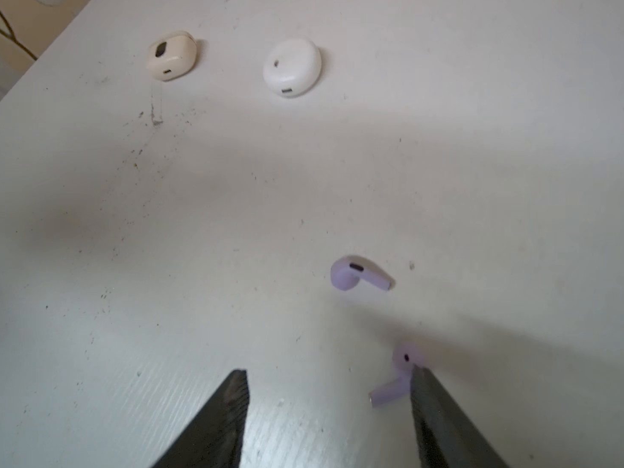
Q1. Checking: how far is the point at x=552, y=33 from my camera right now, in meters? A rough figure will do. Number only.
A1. 0.18

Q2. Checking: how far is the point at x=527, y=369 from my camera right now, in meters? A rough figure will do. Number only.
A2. 0.12

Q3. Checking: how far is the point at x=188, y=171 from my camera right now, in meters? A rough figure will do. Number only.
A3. 0.25

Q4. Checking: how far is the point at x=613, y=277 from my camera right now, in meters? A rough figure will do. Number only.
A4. 0.13

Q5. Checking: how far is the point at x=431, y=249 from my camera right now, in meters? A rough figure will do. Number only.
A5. 0.16

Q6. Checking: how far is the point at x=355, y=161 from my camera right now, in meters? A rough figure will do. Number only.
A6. 0.20

